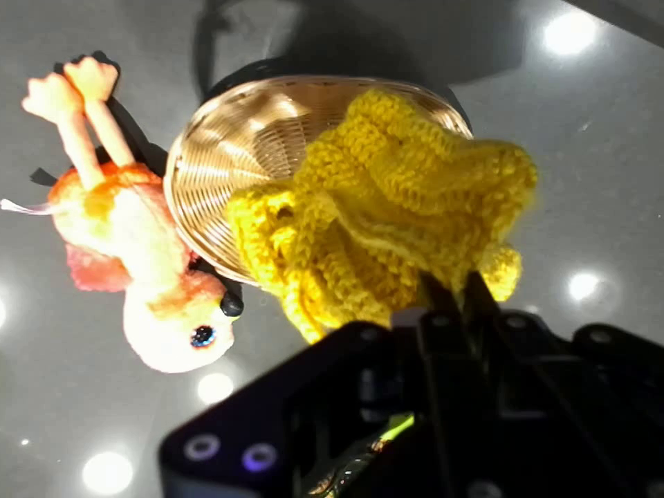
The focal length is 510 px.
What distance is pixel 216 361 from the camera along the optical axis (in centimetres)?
47.2

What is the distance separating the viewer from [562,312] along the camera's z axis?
1.573 ft

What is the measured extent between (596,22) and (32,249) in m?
0.485

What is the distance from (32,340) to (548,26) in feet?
1.640

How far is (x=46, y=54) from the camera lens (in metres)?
0.379

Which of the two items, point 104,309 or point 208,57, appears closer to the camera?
point 208,57

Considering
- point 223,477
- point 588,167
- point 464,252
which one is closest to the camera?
point 223,477

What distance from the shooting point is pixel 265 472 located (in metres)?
0.086

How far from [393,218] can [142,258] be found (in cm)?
24.5

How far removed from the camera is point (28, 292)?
1.433ft

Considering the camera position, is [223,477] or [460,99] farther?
[460,99]

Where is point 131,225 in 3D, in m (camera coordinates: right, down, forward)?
(-0.136, -0.016, 0.354)

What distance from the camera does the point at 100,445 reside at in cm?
49.5

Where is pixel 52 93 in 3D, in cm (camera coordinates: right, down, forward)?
(-19.2, -10.8, 36.3)

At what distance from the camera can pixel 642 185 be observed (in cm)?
43.8

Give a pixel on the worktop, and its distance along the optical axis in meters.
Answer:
[643, 172], 0.435 meters

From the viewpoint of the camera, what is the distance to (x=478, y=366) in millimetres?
100

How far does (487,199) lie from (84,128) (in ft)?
1.035
